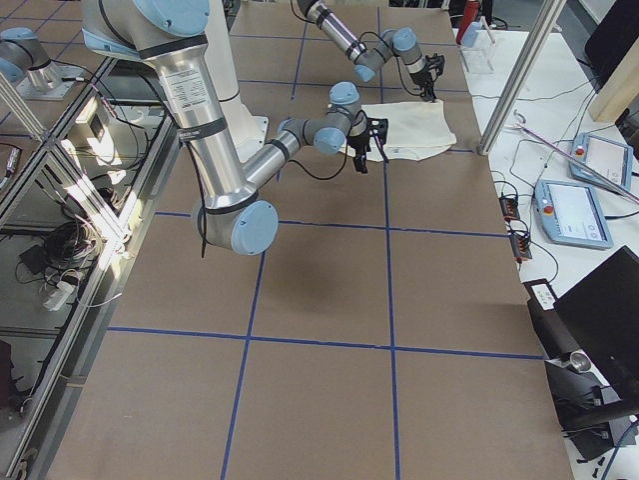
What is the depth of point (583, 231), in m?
1.32
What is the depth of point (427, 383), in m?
0.95
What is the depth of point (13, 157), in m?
1.44
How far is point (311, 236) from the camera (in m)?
1.22
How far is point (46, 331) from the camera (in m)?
1.78
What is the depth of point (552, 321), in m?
1.09
